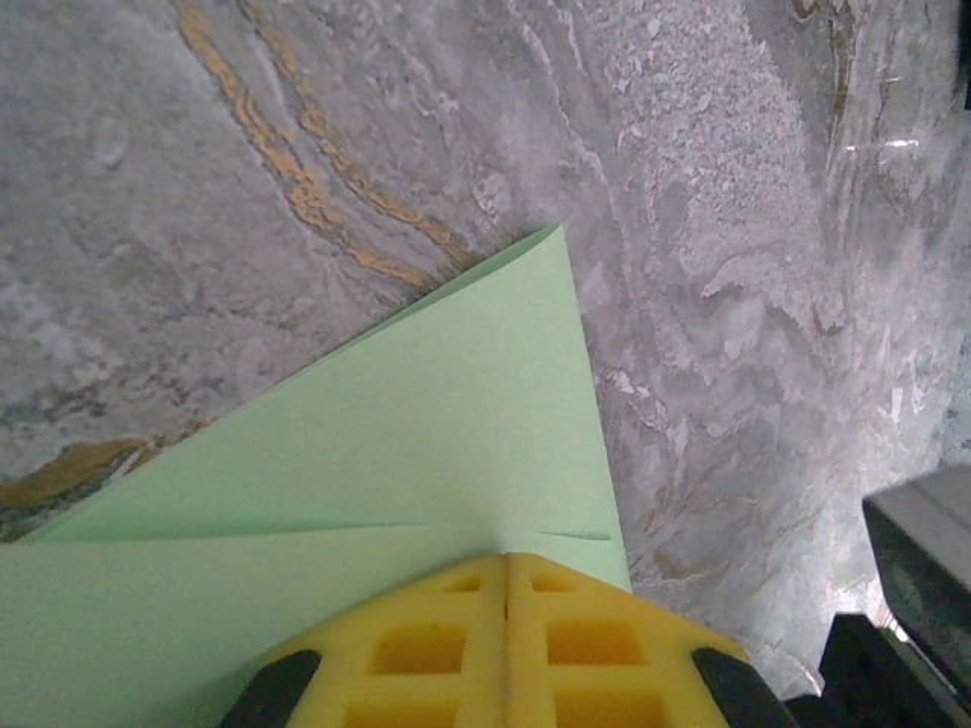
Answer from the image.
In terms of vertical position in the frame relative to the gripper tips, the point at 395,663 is further down.
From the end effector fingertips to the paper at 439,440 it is 0.030m.
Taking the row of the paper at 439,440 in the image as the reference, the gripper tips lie below it.
